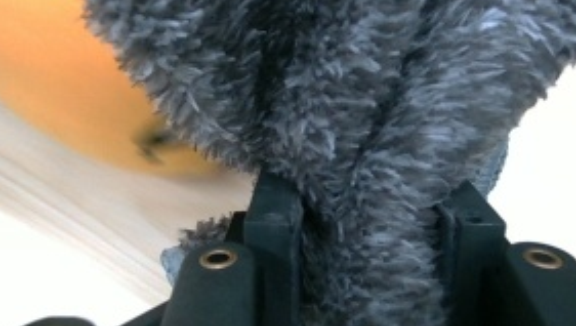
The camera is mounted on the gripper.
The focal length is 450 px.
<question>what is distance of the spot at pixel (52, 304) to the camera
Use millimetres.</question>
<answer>About 188 millimetres</answer>
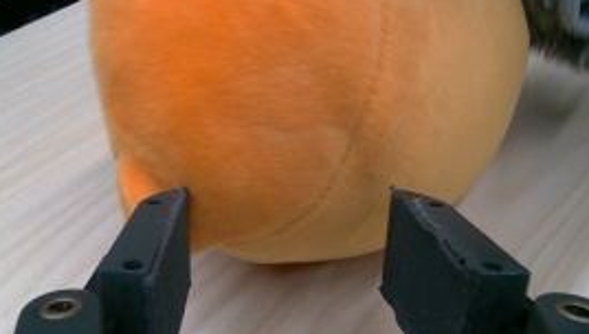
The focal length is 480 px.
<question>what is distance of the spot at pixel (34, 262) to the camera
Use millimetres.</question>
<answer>About 173 millimetres</answer>
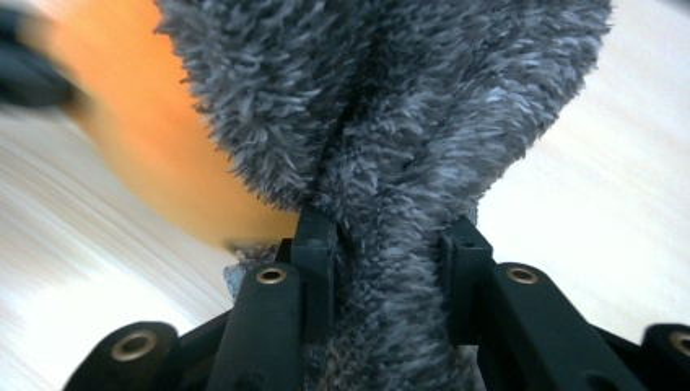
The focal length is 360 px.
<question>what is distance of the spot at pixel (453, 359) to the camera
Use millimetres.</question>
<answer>About 76 millimetres</answer>
